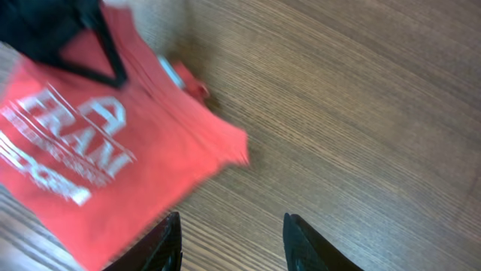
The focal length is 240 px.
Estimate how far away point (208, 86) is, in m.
0.29
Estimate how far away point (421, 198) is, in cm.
28.1
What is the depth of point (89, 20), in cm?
17.9
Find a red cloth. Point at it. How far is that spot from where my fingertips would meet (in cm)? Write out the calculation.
Where the fingertips would meet: pixel (237, 224), depth ≈ 9.5 cm
Red cloth: pixel (109, 150), depth ≈ 25.3 cm
Forward = object depth − fingertip depth = 25.3 − 9.5 = 15.8 cm
Right of the fingertips ≈ -13.4 cm
Down from the fingertips ≈ -1.9 cm
Distance = √(forward² + right² + down²) = √(15.8² + (-13.4)² + (-1.9)²) = 20.8 cm
